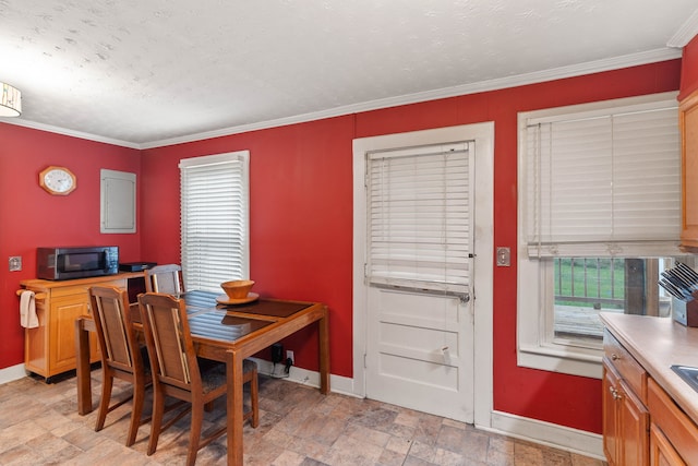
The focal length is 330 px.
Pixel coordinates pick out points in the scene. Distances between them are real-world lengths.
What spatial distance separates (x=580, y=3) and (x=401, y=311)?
2.15m

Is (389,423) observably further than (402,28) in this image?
Yes

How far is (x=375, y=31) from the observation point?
1.70m

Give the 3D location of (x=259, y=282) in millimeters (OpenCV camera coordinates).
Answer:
(-905, 494, 3275)

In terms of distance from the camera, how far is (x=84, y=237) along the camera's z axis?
356cm

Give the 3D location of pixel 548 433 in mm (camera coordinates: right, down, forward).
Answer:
(1321, 1332, 2160)

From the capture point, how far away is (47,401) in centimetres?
269

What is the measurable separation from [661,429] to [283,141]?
10.1 ft

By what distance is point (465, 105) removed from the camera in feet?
7.88

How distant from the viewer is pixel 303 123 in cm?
303

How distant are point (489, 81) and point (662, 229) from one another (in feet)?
4.56

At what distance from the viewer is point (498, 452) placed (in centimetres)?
209

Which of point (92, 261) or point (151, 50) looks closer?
point (151, 50)

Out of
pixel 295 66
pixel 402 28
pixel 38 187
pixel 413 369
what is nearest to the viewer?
pixel 402 28

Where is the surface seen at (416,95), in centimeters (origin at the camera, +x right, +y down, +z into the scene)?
(52, -106, 251)

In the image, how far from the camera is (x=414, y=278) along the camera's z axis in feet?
8.52

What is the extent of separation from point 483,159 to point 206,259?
2.94 metres

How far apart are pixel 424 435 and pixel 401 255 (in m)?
1.28

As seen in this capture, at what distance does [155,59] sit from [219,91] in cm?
52

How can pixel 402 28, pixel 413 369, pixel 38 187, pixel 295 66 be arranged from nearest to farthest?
pixel 402 28
pixel 295 66
pixel 413 369
pixel 38 187

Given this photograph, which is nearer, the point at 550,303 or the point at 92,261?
the point at 550,303

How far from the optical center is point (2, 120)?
116 inches

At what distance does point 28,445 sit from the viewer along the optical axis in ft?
7.05
